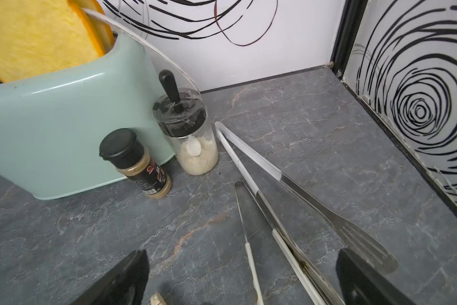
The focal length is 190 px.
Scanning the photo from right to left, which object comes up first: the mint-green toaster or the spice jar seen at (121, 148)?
The spice jar
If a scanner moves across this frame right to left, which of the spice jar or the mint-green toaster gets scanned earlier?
The spice jar
